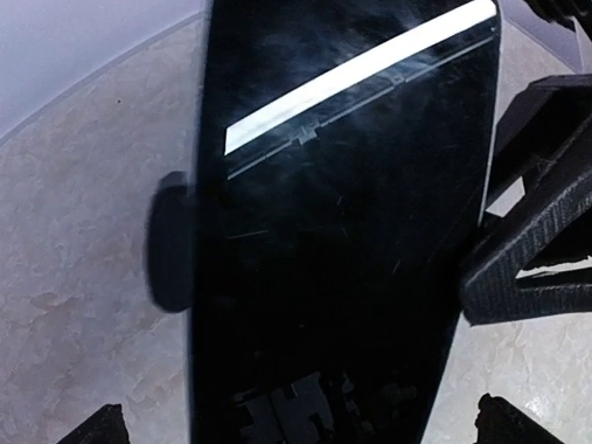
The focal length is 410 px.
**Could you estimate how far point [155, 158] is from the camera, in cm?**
About 36.8 cm from the camera.

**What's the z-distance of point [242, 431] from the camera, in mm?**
It's about 94 mm away.

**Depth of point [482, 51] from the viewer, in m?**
Depth: 0.083 m.

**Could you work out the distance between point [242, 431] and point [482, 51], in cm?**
My estimate is 10.8 cm.

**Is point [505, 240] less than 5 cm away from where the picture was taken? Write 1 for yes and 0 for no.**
0

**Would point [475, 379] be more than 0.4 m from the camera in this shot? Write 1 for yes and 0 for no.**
0

